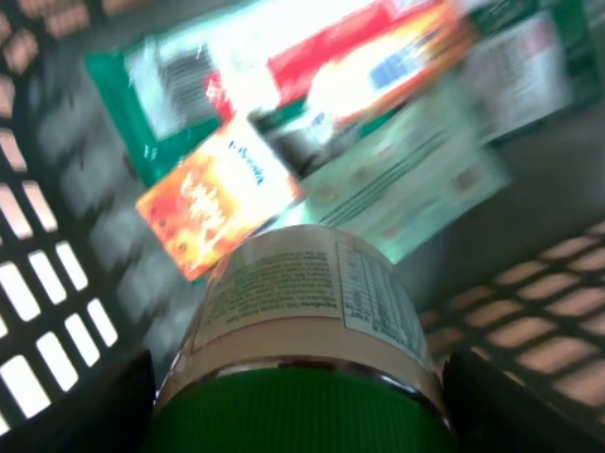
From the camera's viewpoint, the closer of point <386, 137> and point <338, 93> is point <338, 93>.
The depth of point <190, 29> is 22.6 centimetres.
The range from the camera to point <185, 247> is 20.9 centimetres.
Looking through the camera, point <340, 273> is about 9.4 centimetres away.
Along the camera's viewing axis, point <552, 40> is 26.0 centimetres out.
